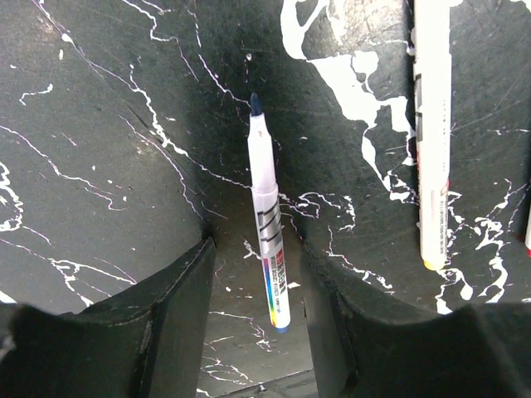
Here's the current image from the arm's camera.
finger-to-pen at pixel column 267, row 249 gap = 1.4 cm
